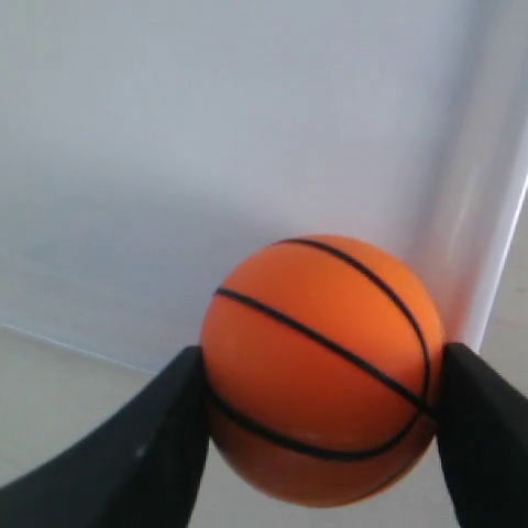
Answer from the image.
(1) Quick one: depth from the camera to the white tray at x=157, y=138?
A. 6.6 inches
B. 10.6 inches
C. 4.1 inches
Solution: A
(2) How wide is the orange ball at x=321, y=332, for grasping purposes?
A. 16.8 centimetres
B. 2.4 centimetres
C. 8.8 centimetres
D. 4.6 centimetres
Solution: D
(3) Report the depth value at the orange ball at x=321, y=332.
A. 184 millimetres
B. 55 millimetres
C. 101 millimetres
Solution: C
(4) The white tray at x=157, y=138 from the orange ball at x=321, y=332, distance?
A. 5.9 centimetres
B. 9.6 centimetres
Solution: B
